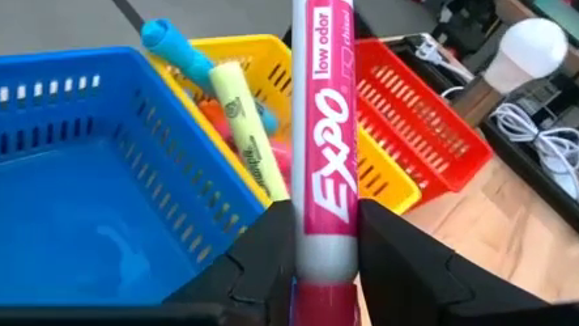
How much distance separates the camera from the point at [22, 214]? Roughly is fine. ~8 inches
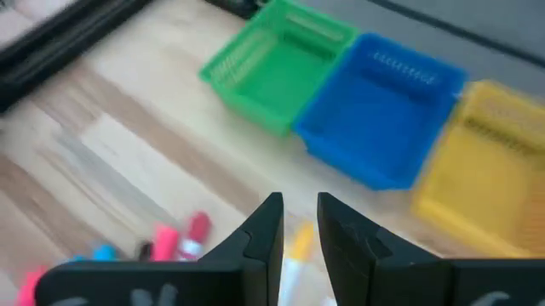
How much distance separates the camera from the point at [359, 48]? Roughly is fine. ~12 inches
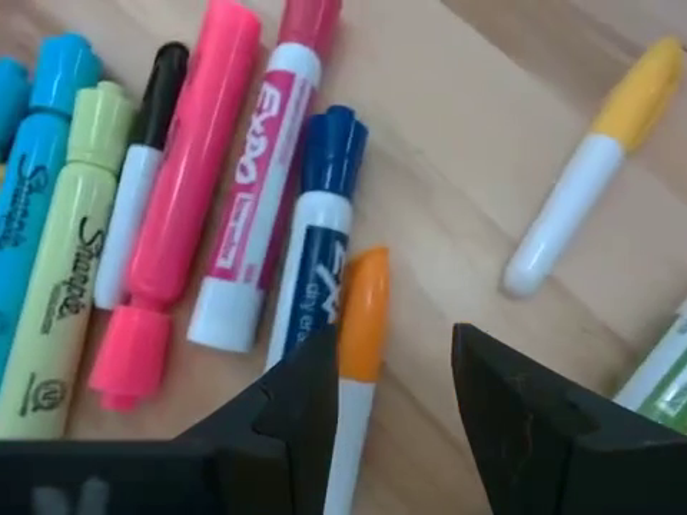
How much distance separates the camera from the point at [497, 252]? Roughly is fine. ~5 inches
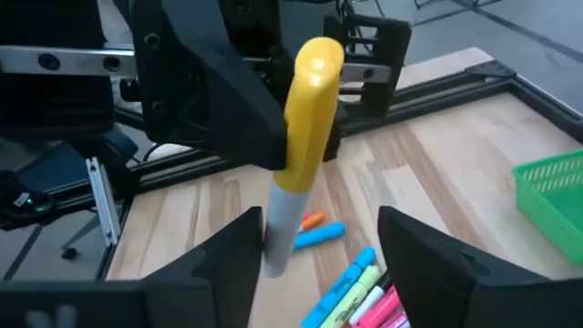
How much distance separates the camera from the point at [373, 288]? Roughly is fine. ~13 inches
